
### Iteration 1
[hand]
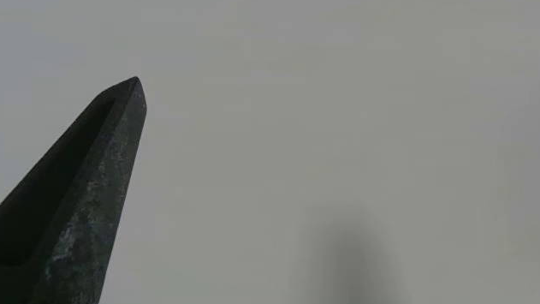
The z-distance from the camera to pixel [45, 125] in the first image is 10.0 inches.

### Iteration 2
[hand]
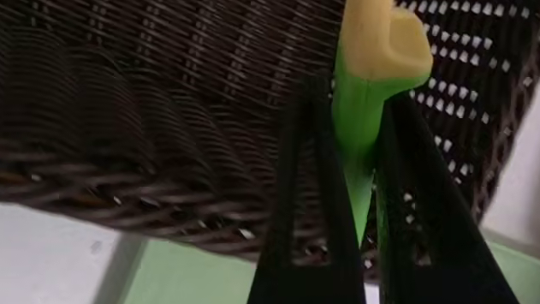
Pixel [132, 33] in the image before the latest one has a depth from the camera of 11.6 inches.
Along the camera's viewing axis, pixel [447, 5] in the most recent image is 9.5 inches out.
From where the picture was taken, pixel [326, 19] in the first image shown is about 11.4 inches away.
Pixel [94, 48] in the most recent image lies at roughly 8.8 inches from the camera.
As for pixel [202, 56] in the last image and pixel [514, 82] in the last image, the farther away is pixel [202, 56] in the last image.
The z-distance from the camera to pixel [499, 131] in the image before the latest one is 9.2 inches.
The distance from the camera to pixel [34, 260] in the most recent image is 9.6 inches.
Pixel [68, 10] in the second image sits 8.7 inches from the camera.
